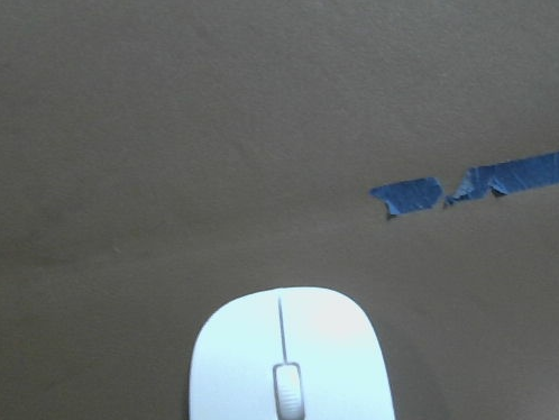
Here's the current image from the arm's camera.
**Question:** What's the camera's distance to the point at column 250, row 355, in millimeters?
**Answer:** 146 mm.

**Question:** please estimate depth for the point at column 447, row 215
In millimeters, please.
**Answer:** 161 mm.

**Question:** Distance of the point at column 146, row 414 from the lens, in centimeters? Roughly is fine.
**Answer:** 16 cm.

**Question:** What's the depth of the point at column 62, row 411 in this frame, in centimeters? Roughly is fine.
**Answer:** 17 cm.

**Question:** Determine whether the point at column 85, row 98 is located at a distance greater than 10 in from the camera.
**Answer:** Nope.

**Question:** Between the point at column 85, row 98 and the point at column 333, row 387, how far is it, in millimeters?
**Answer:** 115 mm.

